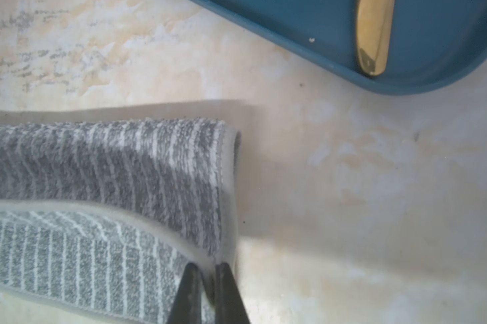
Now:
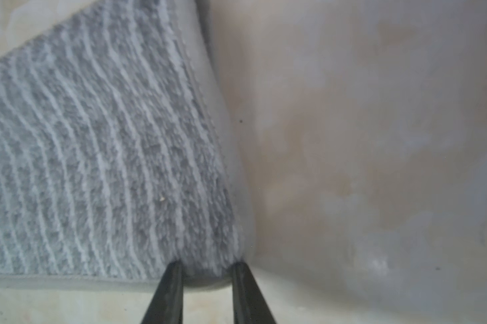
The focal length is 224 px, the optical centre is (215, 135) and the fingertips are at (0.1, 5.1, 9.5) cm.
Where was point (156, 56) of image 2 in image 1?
[201, 177]
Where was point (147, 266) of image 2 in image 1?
[148, 308]
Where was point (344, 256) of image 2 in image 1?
out of view
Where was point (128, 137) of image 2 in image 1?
[160, 211]
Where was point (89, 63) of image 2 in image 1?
[151, 159]
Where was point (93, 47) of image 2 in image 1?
[158, 152]
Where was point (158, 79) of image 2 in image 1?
[198, 188]
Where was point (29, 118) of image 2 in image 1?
[88, 172]
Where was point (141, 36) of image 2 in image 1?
[195, 163]
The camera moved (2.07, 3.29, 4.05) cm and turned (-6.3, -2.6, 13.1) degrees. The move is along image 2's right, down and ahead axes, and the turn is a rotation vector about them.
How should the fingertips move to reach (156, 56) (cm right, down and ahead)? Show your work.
Same point in image 1: (201, 177)
Lens distortion: small, but non-square pixels can throw off triangulation
Depth by eye ≈ 8.3 cm
Right of the camera ≈ -2.2 cm
Down from the camera ≈ -2.7 cm
From the fingertips = (right, down, depth) − fingertips = (-2.2, -2.7, 8.3) − (0.1, 5.1, 9.5) = (-2.3, -7.8, -1.2) cm
Would the fingertips close on that exact spot? no
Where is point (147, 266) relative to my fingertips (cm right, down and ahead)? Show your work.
Same point in image 1: (148, 308)
Lens distortion: small
Without the rotation = (148, 308) rotated by (6.3, 2.6, -13.1) degrees = (198, 279)
Shift in x = 198 − 147 = 51 px
Pixels from centre = 198 − 215 = -17 px
Depth = (focal length × move right − pixels from centre × move ahead) / shift = (224 × 2.07 − (-17) × 4.05) / 51 = (463.68 − (-68.85)) / 51 = 532.53 / 51 = 10.4 cm
Right of the camera ≈ -3.2 cm
Down from the camera ≈ 5.6 cm
From the fingertips = (right, down, depth) − fingertips = (-3.2, 5.6, 10.4) − (0.1, 5.1, 9.5) = (-3.3, 0.5, 0.9) cm
Would the fingertips close on that exact spot? maybe
